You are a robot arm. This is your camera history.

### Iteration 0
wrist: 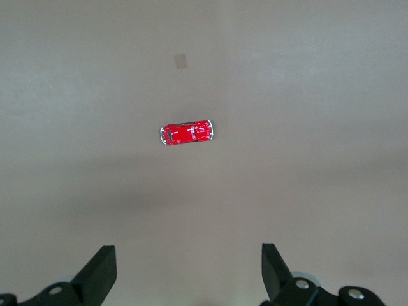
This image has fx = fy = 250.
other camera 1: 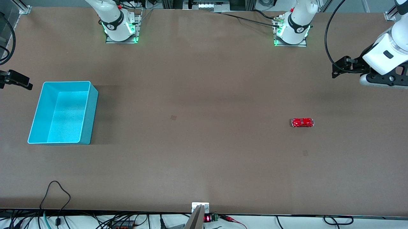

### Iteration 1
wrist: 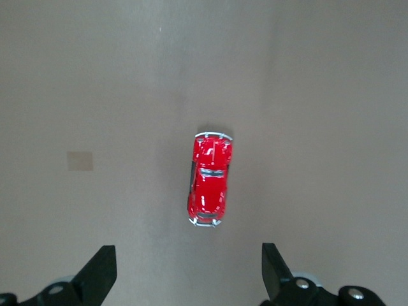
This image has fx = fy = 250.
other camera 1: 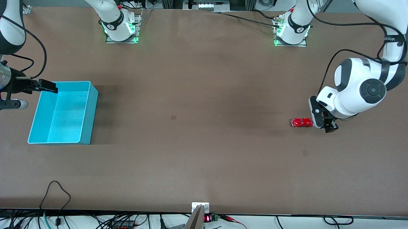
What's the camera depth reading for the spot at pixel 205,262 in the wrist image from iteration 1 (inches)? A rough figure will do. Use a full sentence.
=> The spot at pixel 205,262 in the wrist image from iteration 1 appears at a camera distance of 13 inches.
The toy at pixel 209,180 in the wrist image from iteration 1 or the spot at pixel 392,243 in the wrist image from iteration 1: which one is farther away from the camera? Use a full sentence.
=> Between the toy at pixel 209,180 in the wrist image from iteration 1 and the spot at pixel 392,243 in the wrist image from iteration 1, the one lying at greater depth is the spot at pixel 392,243 in the wrist image from iteration 1.
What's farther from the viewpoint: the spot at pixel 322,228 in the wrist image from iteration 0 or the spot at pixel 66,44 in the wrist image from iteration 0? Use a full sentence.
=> Checking the spot at pixel 322,228 in the wrist image from iteration 0 against the spot at pixel 66,44 in the wrist image from iteration 0, the farther from the camera turns out to be the spot at pixel 322,228 in the wrist image from iteration 0.
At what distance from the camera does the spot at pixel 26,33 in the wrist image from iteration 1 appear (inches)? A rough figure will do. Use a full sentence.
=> The distance from the camera to the spot at pixel 26,33 in the wrist image from iteration 1 is 10 inches.
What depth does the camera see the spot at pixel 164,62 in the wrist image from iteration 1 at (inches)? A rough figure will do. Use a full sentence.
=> The spot at pixel 164,62 in the wrist image from iteration 1 sits 11 inches from the camera.
